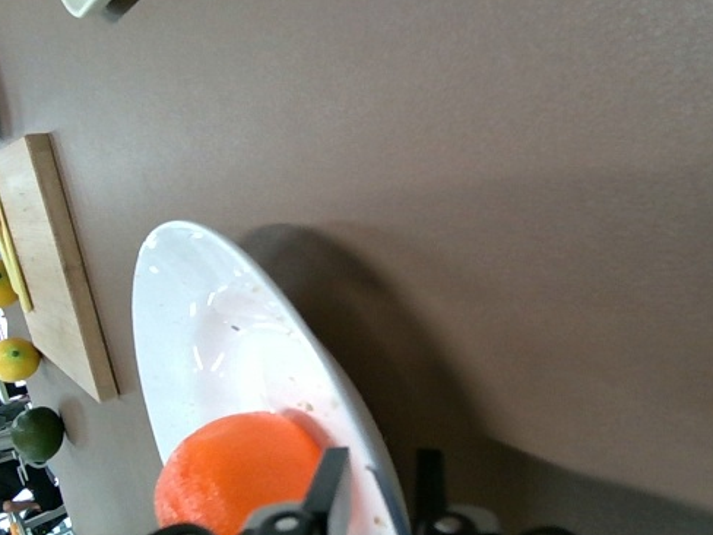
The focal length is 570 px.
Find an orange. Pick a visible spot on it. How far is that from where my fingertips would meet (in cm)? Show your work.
Where the fingertips would meet: pixel (382, 484), depth ≈ 16.4 cm
Orange: pixel (246, 462), depth ≈ 19.5 cm
Forward = object depth - fingertip depth = 19.5 - 16.4 = 3.1 cm
Right of the fingertips ≈ -5.0 cm
Down from the fingertips ≈ 0.4 cm
Distance = sqrt(forward^2 + right^2 + down^2) = sqrt(3.1^2 + (-5.0)^2 + 0.4^2) = 5.9 cm
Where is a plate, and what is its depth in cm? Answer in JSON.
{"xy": [222, 345], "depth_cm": 25.5}
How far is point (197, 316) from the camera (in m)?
0.250
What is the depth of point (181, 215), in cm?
28.3
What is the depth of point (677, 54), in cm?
9.7
